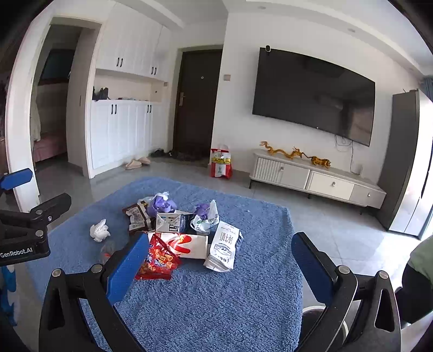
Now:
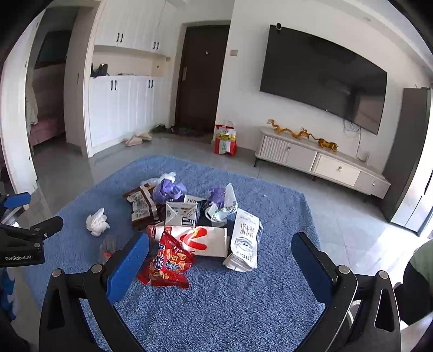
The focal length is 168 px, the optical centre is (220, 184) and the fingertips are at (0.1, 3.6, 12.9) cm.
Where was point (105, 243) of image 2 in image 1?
[105, 247]
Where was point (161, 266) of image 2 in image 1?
[150, 260]
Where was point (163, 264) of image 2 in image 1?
[152, 260]
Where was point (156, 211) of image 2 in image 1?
[150, 223]
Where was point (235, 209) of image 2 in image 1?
[216, 221]
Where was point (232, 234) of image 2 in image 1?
[212, 241]
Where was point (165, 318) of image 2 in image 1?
[152, 307]
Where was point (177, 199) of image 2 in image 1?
[167, 212]
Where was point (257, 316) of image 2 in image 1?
[233, 310]
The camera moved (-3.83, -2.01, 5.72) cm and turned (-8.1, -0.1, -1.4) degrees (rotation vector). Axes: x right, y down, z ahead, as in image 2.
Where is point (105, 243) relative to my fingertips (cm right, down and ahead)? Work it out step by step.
Match in image 1: (105, 247)
Lens distortion: too large to triangulate
Depth ≈ 22.6 cm
Right of the camera ≈ -19.9 cm
Down from the camera ≈ 10.3 cm
From the fingertips = (right, down, depth) − fingertips = (-19.9, 10.3, 22.6) − (0.1, 3.6, 12.9) = (-20.0, 6.7, 9.7) cm
Would closing now pinch that exact spot? no
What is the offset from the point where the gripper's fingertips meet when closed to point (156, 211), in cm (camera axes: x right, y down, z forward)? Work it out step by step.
Match in image 1: (150, 223)
Lens distortion: too large to triangulate
Depth ≈ 32.1 cm
Right of the camera ≈ -13.0 cm
Down from the camera ≈ 5.5 cm
From the fingertips = (right, down, depth) − fingertips = (-13.0, 5.5, 32.1) − (0.1, 3.6, 12.9) = (-13.1, 1.9, 19.2) cm
Would closing now pinch that exact spot? no
